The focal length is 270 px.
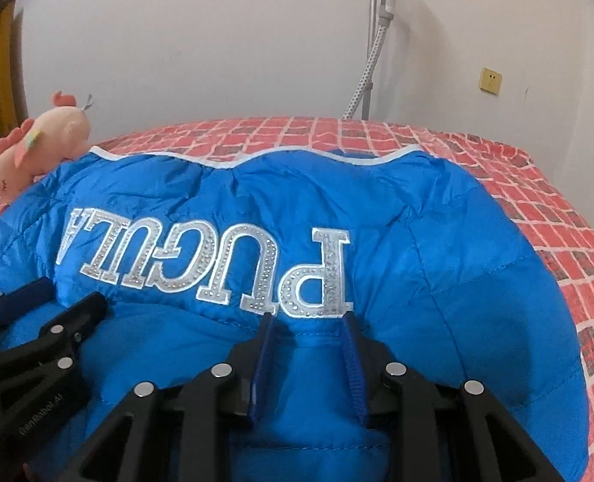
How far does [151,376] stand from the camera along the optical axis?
0.279ft

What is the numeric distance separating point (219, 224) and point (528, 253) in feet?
0.58

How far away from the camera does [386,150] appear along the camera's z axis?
13.69 inches

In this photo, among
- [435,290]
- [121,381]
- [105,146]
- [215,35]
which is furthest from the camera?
[215,35]

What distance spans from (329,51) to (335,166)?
73.6 cm

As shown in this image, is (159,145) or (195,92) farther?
(195,92)

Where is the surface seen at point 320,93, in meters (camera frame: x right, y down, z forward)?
(0.072, -0.486, 0.767)

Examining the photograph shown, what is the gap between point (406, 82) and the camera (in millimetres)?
710

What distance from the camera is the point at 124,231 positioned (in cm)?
15.0

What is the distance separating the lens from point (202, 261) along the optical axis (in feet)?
0.44

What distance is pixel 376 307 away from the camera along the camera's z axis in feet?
0.38

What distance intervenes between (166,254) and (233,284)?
0.154ft

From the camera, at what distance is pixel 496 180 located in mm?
305

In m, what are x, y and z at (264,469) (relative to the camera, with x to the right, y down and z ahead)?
(-0.011, 0.070, 0.058)

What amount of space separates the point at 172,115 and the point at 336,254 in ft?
3.29

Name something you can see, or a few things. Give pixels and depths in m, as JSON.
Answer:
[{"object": "garment-steamer hose", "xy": [372, 60], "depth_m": 0.544}]

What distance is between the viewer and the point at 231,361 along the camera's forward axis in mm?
80

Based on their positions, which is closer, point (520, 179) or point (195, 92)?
point (520, 179)
